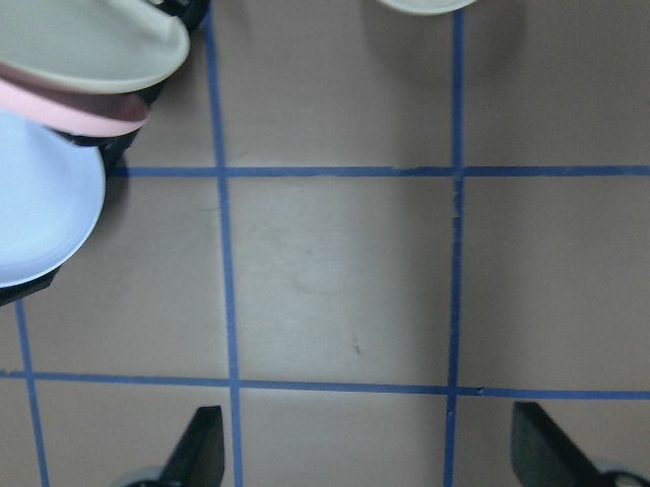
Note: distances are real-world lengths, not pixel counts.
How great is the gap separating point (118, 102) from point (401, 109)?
256mm

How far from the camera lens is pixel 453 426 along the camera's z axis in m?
0.525

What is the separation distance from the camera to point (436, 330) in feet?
1.656

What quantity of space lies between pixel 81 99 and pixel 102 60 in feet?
0.170

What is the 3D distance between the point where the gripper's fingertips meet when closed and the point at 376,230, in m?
0.338

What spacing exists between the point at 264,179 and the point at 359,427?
0.971ft

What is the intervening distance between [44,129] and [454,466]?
1.846 ft

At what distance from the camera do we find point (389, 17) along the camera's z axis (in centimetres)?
44.9

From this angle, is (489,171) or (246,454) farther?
(246,454)

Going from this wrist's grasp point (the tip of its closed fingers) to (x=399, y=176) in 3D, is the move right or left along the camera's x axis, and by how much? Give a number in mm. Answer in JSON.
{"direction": "right", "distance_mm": 60}

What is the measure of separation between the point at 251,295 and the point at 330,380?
13.0 centimetres

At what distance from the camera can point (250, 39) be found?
0.460 meters

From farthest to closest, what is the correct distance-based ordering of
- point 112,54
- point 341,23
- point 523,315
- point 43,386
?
point 43,386, point 523,315, point 341,23, point 112,54

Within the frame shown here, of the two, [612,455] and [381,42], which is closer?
[381,42]

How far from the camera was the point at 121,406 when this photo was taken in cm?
54.5

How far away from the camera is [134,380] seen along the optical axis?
21.17 inches

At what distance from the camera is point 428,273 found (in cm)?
49.3

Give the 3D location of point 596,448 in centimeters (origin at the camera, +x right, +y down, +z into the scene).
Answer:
(29.8, 22.6, 52.0)

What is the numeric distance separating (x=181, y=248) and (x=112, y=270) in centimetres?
8.3

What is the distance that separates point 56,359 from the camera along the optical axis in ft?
1.767

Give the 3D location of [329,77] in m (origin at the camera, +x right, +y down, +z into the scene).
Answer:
(0.002, -0.165, 0.462)

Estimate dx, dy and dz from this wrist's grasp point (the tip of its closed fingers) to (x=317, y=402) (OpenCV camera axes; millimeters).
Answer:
(-24, 119, 368)

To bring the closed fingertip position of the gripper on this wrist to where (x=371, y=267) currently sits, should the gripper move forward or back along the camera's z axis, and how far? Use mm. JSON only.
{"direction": "forward", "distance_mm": 336}

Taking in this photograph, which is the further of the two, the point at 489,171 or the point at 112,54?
the point at 489,171

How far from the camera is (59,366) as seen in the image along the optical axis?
540 millimetres

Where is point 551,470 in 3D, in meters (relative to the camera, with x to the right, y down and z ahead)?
(0.057, 0.057, 0.119)

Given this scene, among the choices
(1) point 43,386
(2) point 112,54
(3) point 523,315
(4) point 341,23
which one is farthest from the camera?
(1) point 43,386
